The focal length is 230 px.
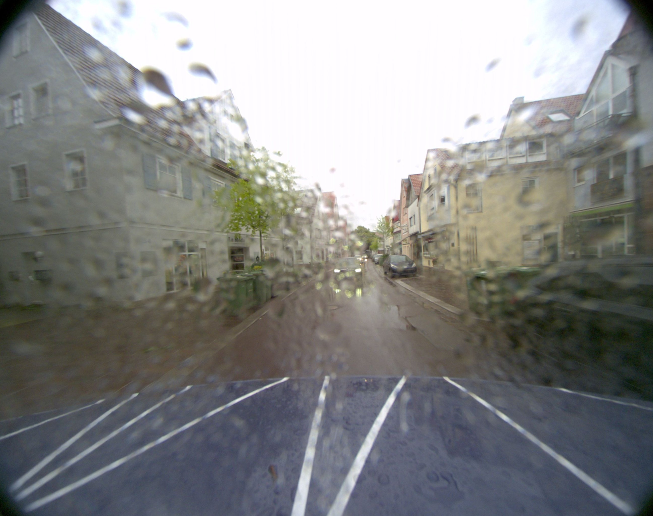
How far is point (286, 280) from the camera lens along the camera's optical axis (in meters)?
11.2

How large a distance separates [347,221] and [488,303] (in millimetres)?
59596

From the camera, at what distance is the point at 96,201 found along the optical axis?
7.99 meters

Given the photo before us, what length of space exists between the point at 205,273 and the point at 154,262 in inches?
109

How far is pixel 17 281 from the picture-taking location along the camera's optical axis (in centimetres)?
939

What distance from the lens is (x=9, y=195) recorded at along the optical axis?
9.19 metres

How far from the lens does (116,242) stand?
312 inches

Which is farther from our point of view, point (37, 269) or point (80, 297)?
point (37, 269)

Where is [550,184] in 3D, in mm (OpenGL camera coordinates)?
(13774, 4499, -14076)

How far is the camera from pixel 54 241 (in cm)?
875

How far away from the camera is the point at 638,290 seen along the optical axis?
6.41 ft

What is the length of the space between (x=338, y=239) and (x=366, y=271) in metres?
27.4

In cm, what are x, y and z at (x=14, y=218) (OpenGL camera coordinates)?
(-1228, 155, -917)

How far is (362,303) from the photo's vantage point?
330 inches

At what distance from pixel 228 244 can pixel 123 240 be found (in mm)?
5062

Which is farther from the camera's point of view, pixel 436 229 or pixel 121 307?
pixel 436 229

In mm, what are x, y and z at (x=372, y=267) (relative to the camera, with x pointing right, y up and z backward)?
(5664, -1245, -28465)

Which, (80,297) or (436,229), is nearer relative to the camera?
(80,297)

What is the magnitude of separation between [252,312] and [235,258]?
34.9 feet

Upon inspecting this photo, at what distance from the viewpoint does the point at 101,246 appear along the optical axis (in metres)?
8.12

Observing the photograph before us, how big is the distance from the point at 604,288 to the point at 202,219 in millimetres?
12361

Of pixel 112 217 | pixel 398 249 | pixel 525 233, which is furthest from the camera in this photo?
pixel 398 249

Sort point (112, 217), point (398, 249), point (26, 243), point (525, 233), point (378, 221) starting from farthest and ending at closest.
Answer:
point (398, 249) → point (378, 221) → point (525, 233) → point (26, 243) → point (112, 217)
